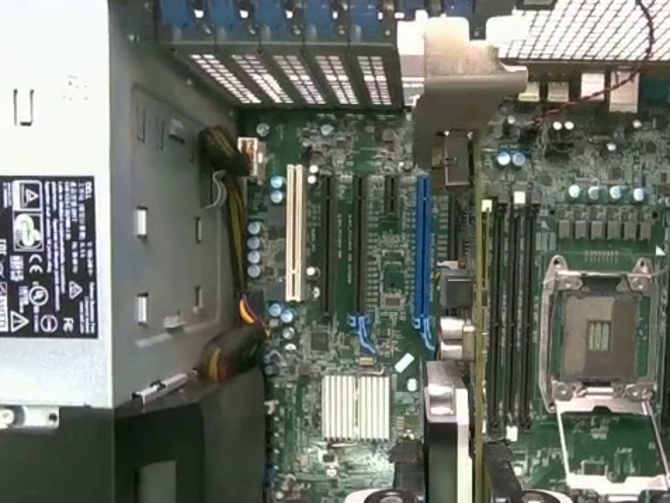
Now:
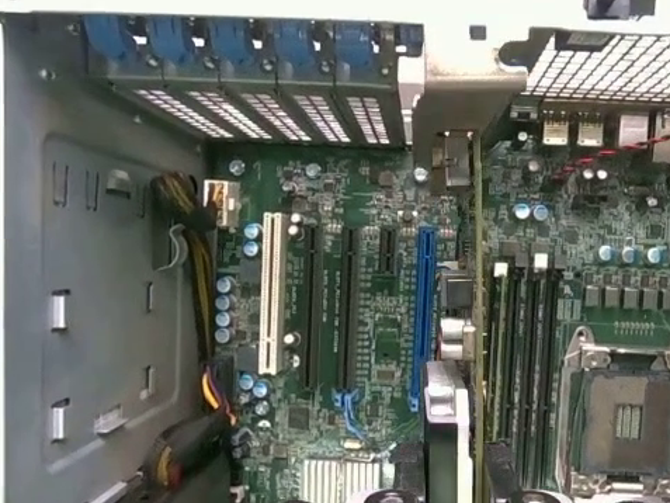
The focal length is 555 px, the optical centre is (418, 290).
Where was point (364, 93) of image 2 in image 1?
[372, 51]
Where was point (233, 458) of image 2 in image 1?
[266, 374]
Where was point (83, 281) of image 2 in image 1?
[156, 204]
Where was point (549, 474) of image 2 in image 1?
[534, 383]
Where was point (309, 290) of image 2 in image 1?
[326, 231]
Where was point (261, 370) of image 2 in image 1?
[288, 298]
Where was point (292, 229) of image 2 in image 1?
[311, 179]
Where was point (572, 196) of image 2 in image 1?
[545, 145]
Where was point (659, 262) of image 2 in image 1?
[620, 198]
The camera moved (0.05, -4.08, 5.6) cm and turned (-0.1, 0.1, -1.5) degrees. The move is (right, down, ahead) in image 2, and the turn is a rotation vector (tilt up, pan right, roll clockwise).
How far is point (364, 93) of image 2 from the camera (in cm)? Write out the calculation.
Match in image 1: (372, 51)
Lens distortion: small
Without the rotation = (372, 51) rotated by (0.1, -0.1, 1.5) degrees = (377, 49)
Shift in y = 49 - 93 = -44 px
Pixels from centre = 49 - 290 = -241 px
Depth = (focal length × move down - pixels from centre × move ahead) / shift = (555 × (-4.08) - (-241) × 5.6) / (-44) = (-2264.4 - (-1349.6)) / (-44) = -914.8 / (-44) = 20.8 cm
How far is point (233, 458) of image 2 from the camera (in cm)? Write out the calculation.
Match in image 1: (266, 374)
Lens distortion: small
Without the rotation = (266, 374) rotated by (0.1, -0.1, 1.5) degrees = (263, 369)
Shift in y = 369 - 458 = -89 px
Pixels from centre = 369 - 290 = 79 px
Depth = (focal length × move down - pixels from centre × move ahead) / shift = (555 × (-4.08) - 79 × 5.6) / (-89) = (-2264.4 - 442.4) / (-89) = -2706.8 / (-89) = 30.4 cm
